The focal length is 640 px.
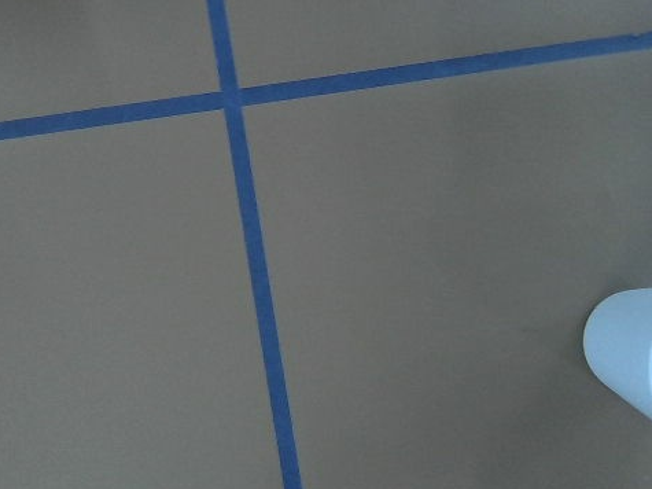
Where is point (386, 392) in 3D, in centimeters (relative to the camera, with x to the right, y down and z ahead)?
(3.4, 8.2, 36.0)

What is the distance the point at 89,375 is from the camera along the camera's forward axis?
13.68 inches

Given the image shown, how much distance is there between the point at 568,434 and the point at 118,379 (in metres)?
0.254

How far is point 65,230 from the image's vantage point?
13.63 inches

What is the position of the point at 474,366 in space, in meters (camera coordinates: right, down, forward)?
(0.083, 0.068, 0.363)

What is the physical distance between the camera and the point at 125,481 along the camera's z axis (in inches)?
13.73

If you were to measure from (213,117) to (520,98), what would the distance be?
174 mm

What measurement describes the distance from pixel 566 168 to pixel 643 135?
0.049 meters

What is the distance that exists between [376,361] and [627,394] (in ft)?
0.415

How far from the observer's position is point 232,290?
35.3 cm

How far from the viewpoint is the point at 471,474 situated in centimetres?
36.3

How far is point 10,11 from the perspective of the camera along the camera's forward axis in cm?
34.4

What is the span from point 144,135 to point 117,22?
0.064 m

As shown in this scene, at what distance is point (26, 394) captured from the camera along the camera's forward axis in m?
0.345

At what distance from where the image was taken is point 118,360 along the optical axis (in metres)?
0.349

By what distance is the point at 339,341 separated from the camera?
1.173 ft

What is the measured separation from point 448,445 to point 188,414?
0.146 metres

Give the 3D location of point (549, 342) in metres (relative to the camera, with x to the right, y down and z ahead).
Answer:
(0.126, 0.055, 0.367)
